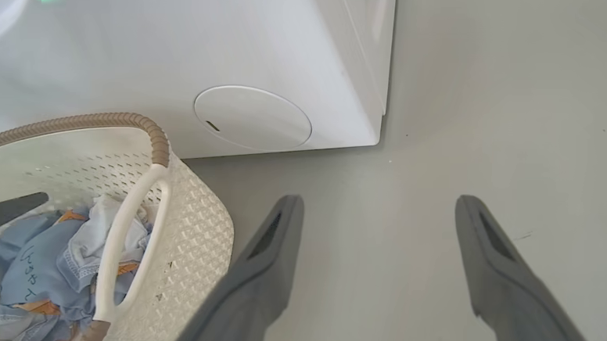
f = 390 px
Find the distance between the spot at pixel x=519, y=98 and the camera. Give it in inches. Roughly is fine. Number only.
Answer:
14
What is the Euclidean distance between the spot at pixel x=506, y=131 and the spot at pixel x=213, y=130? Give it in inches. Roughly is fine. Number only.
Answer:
11
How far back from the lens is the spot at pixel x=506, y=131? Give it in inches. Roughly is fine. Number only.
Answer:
13
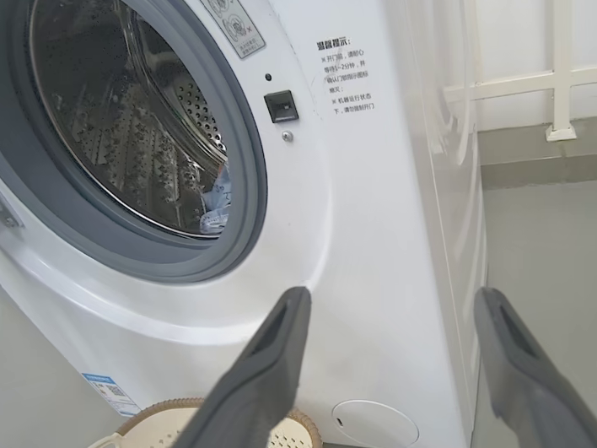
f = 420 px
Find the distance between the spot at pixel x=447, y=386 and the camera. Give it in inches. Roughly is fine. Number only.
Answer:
16
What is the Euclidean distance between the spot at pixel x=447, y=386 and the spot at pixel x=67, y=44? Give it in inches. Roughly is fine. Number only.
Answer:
25
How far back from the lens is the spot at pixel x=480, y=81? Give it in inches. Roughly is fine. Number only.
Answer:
37
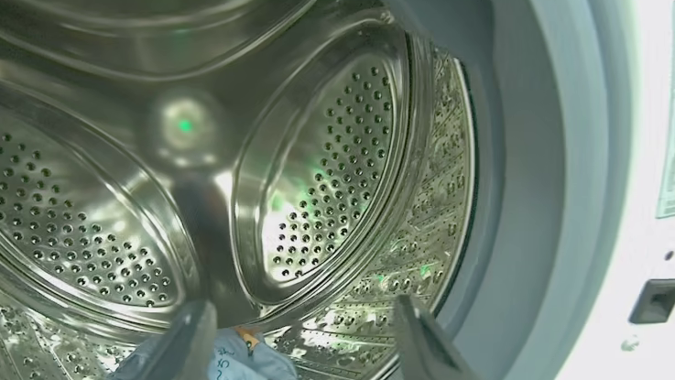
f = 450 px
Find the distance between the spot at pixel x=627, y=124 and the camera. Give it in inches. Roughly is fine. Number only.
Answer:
6
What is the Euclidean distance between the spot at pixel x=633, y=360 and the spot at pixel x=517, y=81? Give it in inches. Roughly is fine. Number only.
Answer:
6
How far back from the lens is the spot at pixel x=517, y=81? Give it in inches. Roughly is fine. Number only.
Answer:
7
